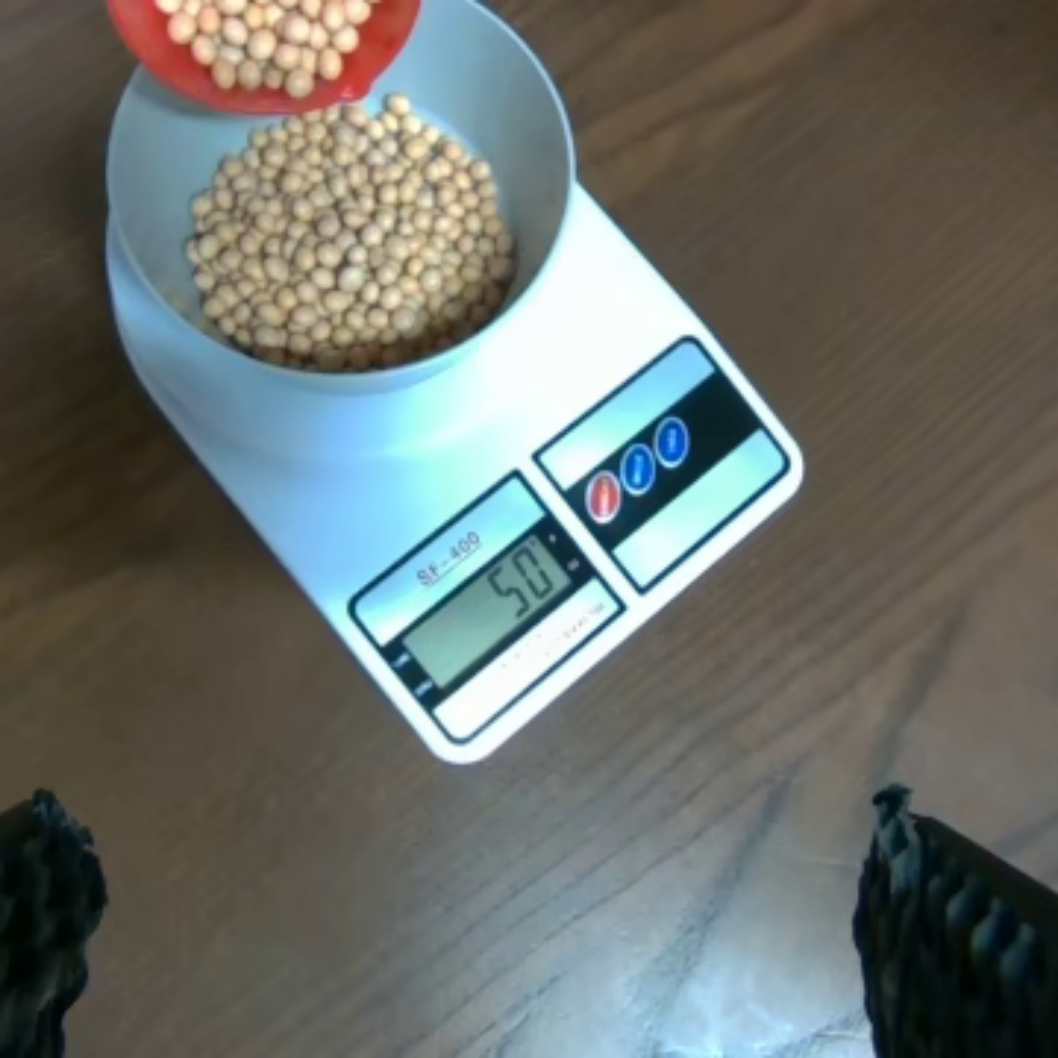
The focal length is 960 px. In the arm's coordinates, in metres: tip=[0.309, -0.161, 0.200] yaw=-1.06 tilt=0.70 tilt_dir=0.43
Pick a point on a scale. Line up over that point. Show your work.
Scale: pixel (495, 495)
Going straight down, the gripper lands at: (440, 796)
Offset right in the picture: about 0.015 m
Offset up in the picture: about 0.090 m
Picture right, in the arm's axes = (cos(yaw), sin(yaw)) = (cos(-1.06), sin(-1.06)) = (0.489, -0.872)
Picture up, in the arm's axes = (-sin(yaw), cos(yaw)) = (0.872, 0.489)
Move = offset right * picture right + offset up * picture up = 0.015 * (0.489, -0.872) + 0.090 * (0.872, 0.489) = (0.086, 0.031) m
Goal = tip + move = (0.309, -0.161) + (0.086, 0.031) = (0.395, -0.130) m
Distance to move = sqrt(0.086^2 + 0.031^2) = 0.091 m
Lined up to begin with (within 0.02 m)? 0.091 >= 0.02, so no
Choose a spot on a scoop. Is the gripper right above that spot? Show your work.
Scoop: pixel (168, 60)
Going straight down, the gripper lands at: (440, 796)
Offset right in the picture: about -0.069 m
Offset up in the picture: about 0.171 m
Picture right, in the arm's axes = (cos(yaw), sin(yaw)) = (cos(-1.06), sin(-1.06)) = (0.489, -0.872)
Picture up, in the arm's axes = (-sin(yaw), cos(yaw)) = (0.872, 0.489)
Move = offset right * picture right + offset up * picture up = -0.069 * (0.489, -0.872) + 0.171 * (0.872, 0.489) = (0.115, 0.144) m
Goal = tip + move = (0.309, -0.161) + (0.115, 0.144) = (0.424, -0.017) m
Distance to move = sqrt(0.115^2 + 0.144^2) = 0.184 m
Lined up (within 0.02 m)? 0.184 >= 0.02, so no
